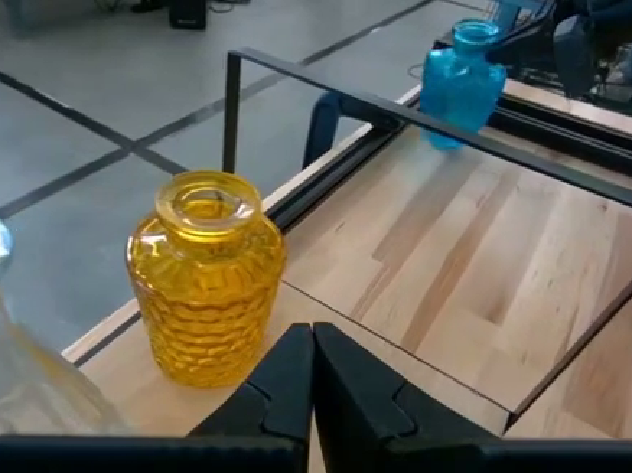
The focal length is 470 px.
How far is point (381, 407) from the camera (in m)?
0.066
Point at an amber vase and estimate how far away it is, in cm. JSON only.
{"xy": [205, 281], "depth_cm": 19.8}
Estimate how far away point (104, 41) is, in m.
2.969
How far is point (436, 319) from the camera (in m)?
0.354
